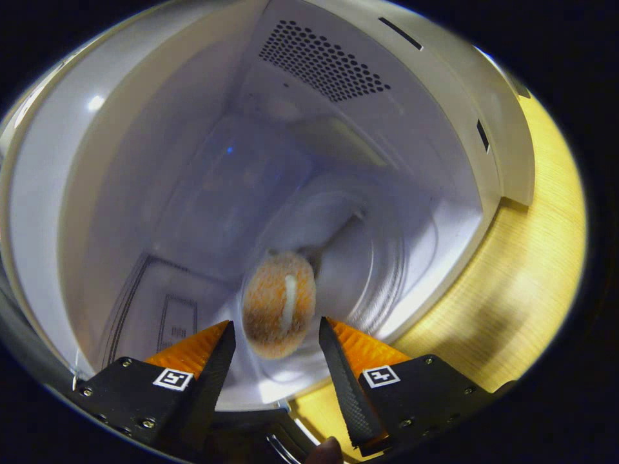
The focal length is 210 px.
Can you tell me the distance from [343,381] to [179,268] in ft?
0.985

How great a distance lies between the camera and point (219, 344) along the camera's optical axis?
3.74 inches

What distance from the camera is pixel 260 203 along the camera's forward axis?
296 mm

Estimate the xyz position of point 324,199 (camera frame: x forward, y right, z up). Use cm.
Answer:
(24.3, 1.8, 4.4)

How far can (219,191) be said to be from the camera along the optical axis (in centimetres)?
26.1

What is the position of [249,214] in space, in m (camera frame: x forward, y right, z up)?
(0.299, -0.089, 0.029)

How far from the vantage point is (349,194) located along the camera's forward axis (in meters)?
0.214

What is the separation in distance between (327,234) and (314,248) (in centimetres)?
2.2

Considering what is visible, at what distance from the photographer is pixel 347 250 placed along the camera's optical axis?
0.617 ft

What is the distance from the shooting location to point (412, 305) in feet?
0.397

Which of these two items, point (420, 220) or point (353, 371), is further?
point (420, 220)

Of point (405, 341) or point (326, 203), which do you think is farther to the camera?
point (326, 203)

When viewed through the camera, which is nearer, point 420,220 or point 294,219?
point 420,220

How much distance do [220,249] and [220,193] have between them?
4.06 inches

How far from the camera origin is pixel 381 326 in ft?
0.417

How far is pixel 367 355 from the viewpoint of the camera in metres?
0.089

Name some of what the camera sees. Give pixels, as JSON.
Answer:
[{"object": "food", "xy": [278, 303]}, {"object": "white microwave", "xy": [74, 194]}, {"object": "glass turntable", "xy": [378, 258]}]

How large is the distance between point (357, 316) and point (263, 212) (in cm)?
22.5
